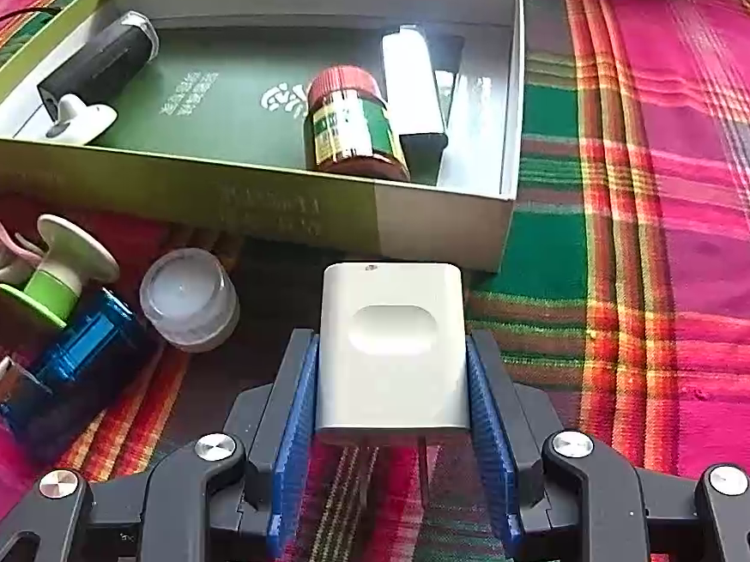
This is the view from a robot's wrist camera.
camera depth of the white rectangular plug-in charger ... 11.1 cm.
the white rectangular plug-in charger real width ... 3.1 cm.
